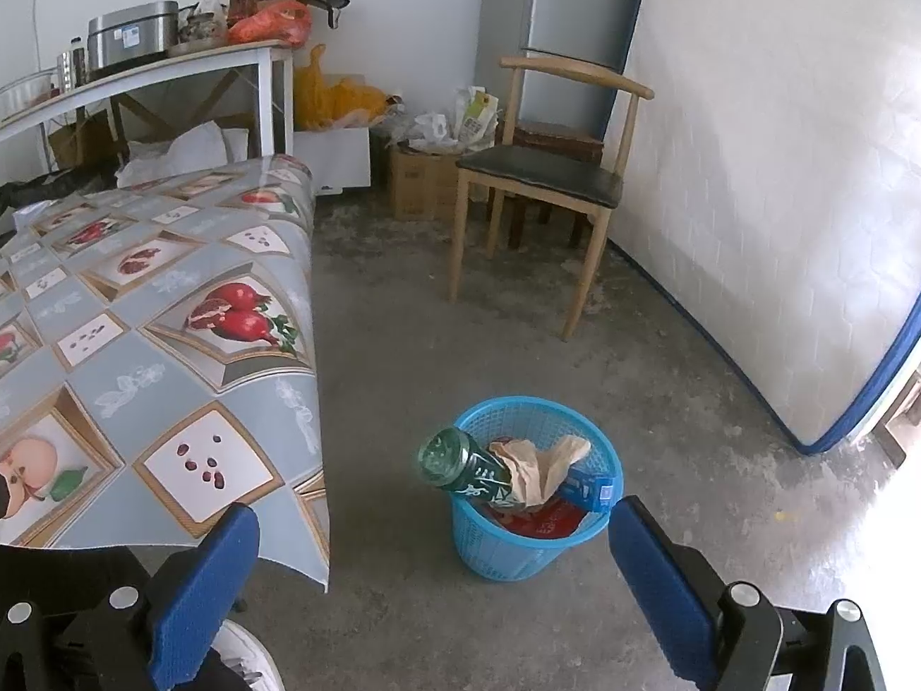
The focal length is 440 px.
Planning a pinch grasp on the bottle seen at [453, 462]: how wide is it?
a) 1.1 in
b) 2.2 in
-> b
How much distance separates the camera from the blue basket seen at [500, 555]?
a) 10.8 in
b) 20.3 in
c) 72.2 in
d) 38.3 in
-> b
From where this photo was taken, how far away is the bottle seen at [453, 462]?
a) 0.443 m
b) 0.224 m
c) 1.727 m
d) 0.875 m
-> a
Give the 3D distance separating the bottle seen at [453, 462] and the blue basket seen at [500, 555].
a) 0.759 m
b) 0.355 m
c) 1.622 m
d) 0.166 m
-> d
